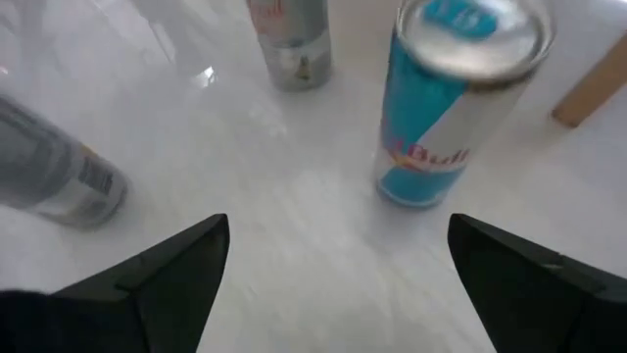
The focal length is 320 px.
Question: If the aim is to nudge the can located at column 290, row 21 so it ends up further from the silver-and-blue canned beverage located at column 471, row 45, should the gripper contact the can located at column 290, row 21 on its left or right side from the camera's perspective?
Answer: right

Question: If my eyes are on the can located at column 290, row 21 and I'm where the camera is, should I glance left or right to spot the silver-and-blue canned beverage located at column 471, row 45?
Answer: right

